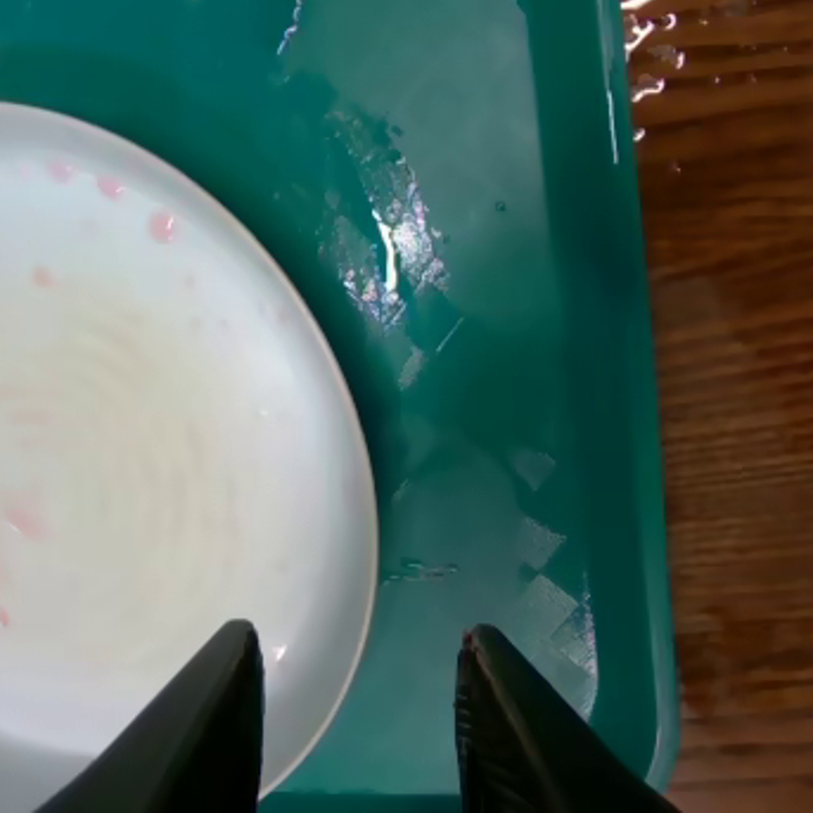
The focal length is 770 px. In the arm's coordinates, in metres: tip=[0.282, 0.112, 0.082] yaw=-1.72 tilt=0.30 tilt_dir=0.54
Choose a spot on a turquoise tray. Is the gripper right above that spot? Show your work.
Turquoise tray: at (380, 98)
Going straight down, the gripper lands at: (428, 463)
Gap right in the picture ≈ -0.012 m
Gap up in the picture ≈ 0.080 m
Picture right, in the arm's axes = (cos(yaw), sin(yaw)) = (cos(-1.72), sin(-1.72)) = (-0.149, -0.989)
Picture up, in the arm's axes = (-sin(yaw), cos(yaw)) = (0.989, -0.149)
Move = gap right · picture right + gap up · picture up = -0.012 · (-0.149, -0.989) + 0.080 · (0.989, -0.149) = (0.081, 0.000) m
Target = tip + move = (0.282, 0.112) + (0.081, 0.000) = (0.363, 0.112) m
Length of the move = √(0.081² + 0.000²) = 0.081 m
Lined up (within 0.02 m)? 0.081 ≥ 0.02, so no
